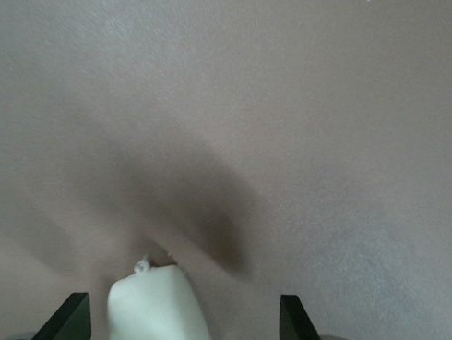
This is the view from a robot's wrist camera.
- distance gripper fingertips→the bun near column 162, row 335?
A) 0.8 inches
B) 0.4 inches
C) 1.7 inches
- A)
